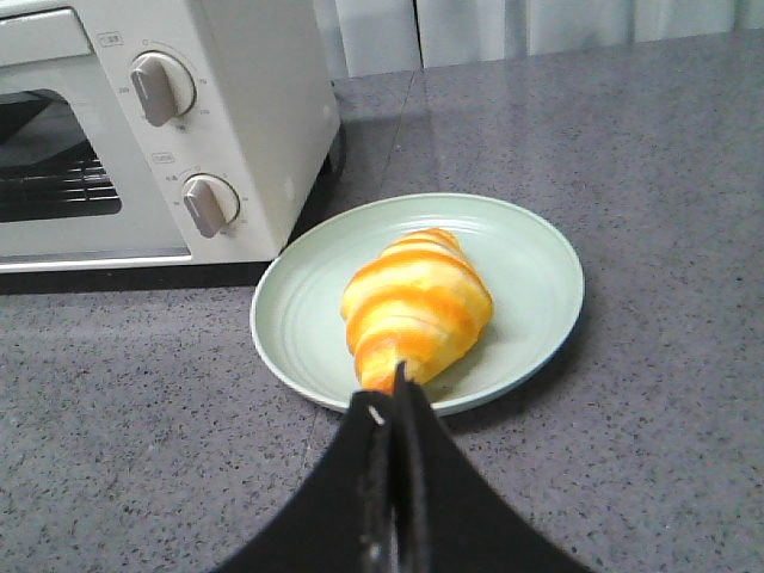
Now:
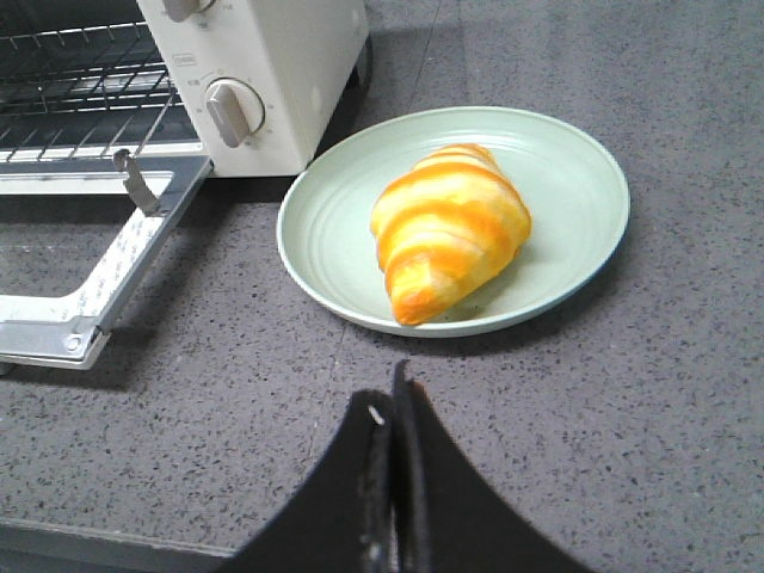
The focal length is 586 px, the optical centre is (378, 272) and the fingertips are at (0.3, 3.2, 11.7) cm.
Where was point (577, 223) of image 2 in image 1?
[538, 303]
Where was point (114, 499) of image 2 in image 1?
out of view
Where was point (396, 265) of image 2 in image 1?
[365, 350]
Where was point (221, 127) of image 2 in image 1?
[197, 219]
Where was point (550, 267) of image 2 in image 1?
[514, 347]
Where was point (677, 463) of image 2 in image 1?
[639, 542]
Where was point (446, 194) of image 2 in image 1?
[411, 280]
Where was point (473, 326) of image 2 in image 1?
[440, 408]
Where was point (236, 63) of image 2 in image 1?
[212, 160]
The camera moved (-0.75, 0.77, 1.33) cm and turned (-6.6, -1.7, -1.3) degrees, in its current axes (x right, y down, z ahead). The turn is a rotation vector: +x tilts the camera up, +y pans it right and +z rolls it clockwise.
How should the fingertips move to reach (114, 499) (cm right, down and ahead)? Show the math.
Same point in image 1: out of view, so can't triangulate
Depth by eye ~ 26.6 cm
Right of the camera ~ -11.8 cm
Down from the camera ~ 10.2 cm
From the fingertips = (right, down, depth) - fingertips = (-11.8, 10.2, 26.6) - (0.3, 3.2, 11.7) = (-12.1, 7.0, 14.9) cm
Is that point where the fingertips would close? no
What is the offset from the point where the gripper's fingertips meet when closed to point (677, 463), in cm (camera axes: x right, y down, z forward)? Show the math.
Same point in image 1: (639, 542)
Lens distortion: small
Corrected for the turn = (639, 542) rotated by (6.6, 1.7, 1.3) degrees = (642, 473)
Disparity in x = 642 - 677 = -35 px
Pixels from centre = 642 - 378 = 264 px
Depth = (focal length * move right - pixels from centre * move ahead) / disparity = (586 * (-0.75) - 264 * 1.33) / (-35) = (-439.5 - 351.12) / (-35) = -790.62 / (-35) = 22.6 cm
Right of the camera = (x - centre x) * depth / focal length = (677 - 378) * 22.6 / 586 = 11.5 cm
Down from the camera = (y - centre y) * depth / focal length = (463 - 272) * 22.6 / 586 = 7.4 cm
From the fingertips = (right, down, depth) - fingertips = (11.5, 7.4, 22.6) - (0.3, 3.2, 11.7) = (11.2, 4.2, 10.9) cm
Is that point where the fingertips would close? no
